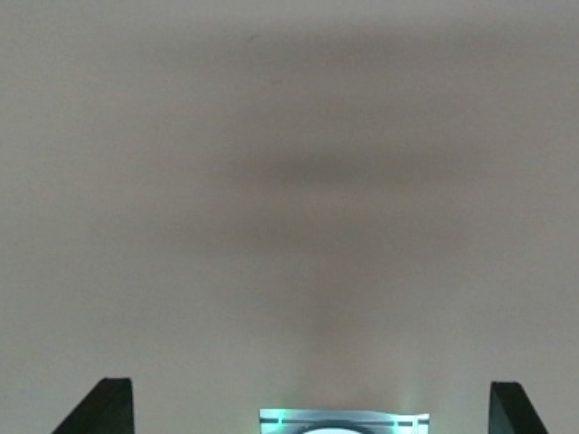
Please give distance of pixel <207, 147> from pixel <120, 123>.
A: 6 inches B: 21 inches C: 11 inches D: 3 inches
D
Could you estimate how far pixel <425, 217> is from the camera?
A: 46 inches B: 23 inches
B
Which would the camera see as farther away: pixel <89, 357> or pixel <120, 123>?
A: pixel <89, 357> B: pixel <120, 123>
A
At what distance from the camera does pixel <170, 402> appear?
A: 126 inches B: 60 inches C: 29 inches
C
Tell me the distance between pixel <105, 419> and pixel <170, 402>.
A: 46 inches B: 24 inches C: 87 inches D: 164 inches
B
